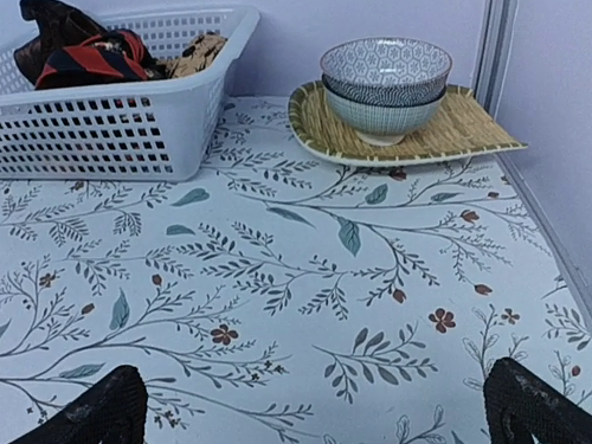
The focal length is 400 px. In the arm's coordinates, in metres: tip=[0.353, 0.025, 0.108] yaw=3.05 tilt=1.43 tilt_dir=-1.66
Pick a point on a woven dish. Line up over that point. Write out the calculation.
Woven dish: at (463, 130)
Going straight down, the gripper lands: below the image
Offset right in the image: about 0.147 m
Offset up in the image: about 0.287 m
Image right, in the arm's axes = (cos(yaw), sin(yaw)) = (cos(3.05), sin(3.05)) = (-0.996, 0.091)
Image up, in the arm's axes = (-sin(yaw), cos(yaw)) = (-0.091, -0.996)
Move = offset right * image right + offset up * image up = 0.147 * (-0.996, 0.091) + 0.287 * (-0.091, -0.996) = (-0.173, -0.272) m
Goal = tip + move = (0.353, 0.025) + (-0.173, -0.272) = (0.180, -0.247) m
Distance to move = sqrt((-0.173)^2 + (-0.272)^2) = 0.322 m
Lined up before the move (within 0.02 m)? 0.322 >= 0.02, so no
